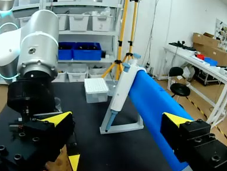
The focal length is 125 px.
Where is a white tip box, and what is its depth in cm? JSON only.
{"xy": [96, 89], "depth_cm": 55.9}
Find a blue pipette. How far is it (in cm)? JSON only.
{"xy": [125, 87], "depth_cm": 28.0}
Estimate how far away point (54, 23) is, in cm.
28.0
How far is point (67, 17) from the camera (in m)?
1.55
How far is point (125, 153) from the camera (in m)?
0.33
